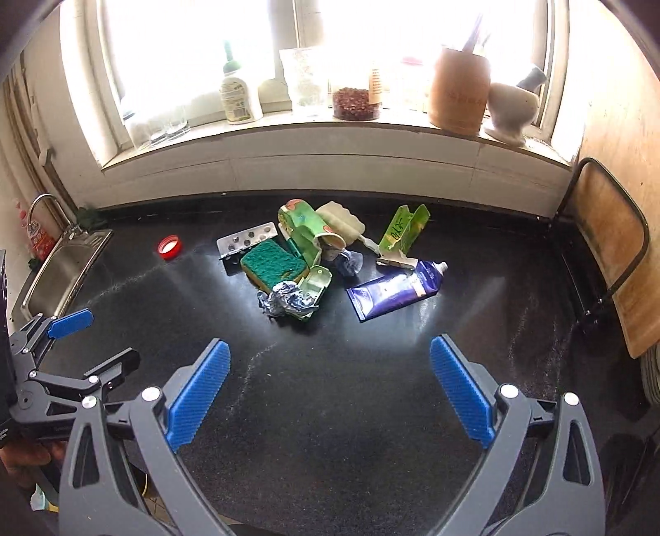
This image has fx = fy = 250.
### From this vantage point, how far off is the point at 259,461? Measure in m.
0.219 m

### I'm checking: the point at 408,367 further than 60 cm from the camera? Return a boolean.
false

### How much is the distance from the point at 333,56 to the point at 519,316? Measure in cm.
50.9 cm

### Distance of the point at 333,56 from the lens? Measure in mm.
302 mm

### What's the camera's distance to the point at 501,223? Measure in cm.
41.5 cm

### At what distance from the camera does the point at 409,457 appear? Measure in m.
0.214 m

